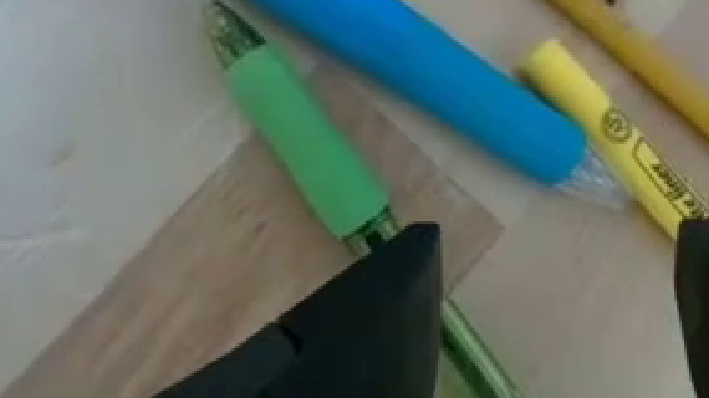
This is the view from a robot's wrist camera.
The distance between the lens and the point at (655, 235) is 6.2 in.
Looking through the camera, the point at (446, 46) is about 5.5 in away.
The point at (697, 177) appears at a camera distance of 6.3 in.
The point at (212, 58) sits 5.7 in from the camera.
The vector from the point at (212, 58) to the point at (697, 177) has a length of 3.9 in.
